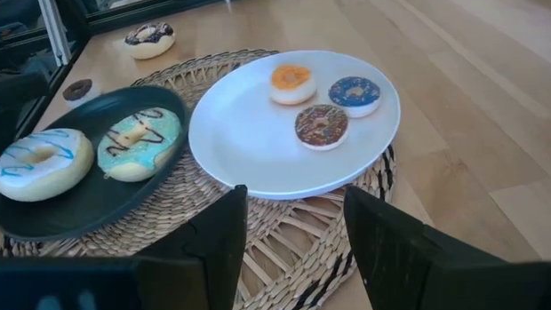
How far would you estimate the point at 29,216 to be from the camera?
10.21 inches

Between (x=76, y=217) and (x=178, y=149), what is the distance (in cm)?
10.9

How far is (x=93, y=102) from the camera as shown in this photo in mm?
338

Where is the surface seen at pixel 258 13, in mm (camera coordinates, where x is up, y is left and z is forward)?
(250, 31, 510)

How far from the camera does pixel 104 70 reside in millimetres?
473

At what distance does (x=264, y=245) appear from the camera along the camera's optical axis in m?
0.211

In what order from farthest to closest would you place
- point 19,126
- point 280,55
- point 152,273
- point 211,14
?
point 211,14
point 19,126
point 280,55
point 152,273

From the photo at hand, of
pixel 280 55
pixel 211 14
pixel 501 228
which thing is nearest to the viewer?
pixel 501 228

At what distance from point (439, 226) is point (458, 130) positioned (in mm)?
102

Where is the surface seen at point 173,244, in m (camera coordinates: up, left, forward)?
(-0.020, 0.022, 0.063)

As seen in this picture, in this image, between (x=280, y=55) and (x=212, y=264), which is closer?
(x=212, y=264)

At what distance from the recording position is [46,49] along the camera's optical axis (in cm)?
56.4

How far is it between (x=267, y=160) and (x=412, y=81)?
0.185 metres

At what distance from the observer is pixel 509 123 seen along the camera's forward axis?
25.2 centimetres

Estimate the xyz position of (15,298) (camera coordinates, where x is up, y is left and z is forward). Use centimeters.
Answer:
(-1.7, 3.1, 3.4)

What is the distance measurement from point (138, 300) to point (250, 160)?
0.231 m

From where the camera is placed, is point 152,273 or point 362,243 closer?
point 152,273

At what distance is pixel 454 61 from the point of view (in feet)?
1.061

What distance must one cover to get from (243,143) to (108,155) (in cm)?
12.2

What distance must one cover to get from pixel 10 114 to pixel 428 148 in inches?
14.77

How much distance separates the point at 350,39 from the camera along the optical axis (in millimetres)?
396

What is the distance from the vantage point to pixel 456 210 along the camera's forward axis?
0.208 meters

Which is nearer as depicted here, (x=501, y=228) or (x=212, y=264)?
(x=212, y=264)
